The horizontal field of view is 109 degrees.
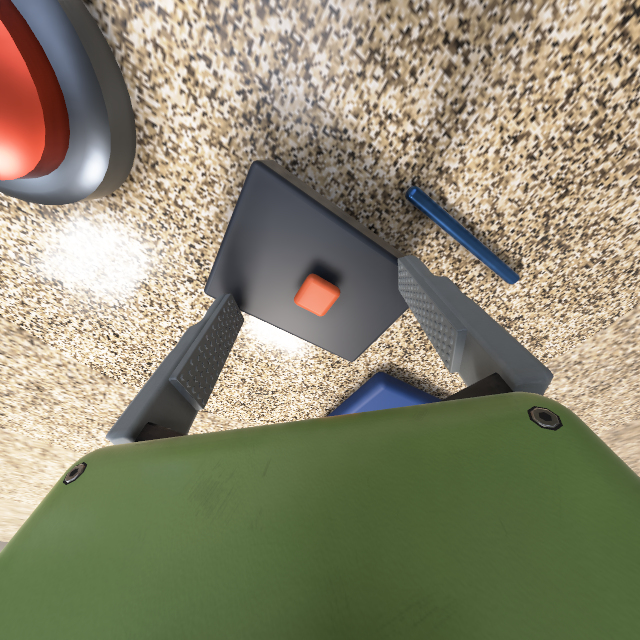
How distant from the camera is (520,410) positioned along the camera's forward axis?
0.040 meters

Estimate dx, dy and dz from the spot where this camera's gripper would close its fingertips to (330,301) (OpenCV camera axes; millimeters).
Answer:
(10, 6, -2)

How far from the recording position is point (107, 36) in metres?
0.119

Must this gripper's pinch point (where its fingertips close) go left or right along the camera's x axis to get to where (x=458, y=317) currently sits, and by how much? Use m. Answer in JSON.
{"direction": "right", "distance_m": 0.053}

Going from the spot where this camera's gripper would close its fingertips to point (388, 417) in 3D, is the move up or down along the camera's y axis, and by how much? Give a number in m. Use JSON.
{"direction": "down", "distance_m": 0.038}

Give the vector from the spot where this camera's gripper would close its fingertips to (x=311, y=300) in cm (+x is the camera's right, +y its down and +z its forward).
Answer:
(-0.2, 0.6, -0.3)

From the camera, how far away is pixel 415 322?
230mm

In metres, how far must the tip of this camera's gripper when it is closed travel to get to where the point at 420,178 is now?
0.110

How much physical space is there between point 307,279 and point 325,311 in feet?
0.082

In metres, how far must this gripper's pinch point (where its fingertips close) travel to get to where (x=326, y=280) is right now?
0.011

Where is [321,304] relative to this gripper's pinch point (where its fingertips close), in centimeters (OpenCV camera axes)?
(0.4, 0.8, -0.1)

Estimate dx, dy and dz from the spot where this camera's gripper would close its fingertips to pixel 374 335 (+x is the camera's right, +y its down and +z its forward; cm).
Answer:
(4.6, 3.0, 3.0)

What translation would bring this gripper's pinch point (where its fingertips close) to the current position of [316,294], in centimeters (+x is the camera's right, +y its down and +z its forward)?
(0.1, 0.2, -0.5)

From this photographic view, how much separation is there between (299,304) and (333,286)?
24 mm

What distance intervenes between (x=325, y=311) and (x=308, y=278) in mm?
25

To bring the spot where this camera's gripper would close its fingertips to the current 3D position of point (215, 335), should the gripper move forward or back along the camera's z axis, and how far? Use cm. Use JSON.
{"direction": "back", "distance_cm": 2.6}

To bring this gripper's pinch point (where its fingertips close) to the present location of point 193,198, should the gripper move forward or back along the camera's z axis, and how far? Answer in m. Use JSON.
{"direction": "forward", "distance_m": 0.018}

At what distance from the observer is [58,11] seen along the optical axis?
0.327 ft

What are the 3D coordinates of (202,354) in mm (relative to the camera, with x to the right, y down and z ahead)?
(-56, 16, 107)

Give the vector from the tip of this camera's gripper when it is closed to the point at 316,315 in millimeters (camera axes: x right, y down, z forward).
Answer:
(1, 15, 18)
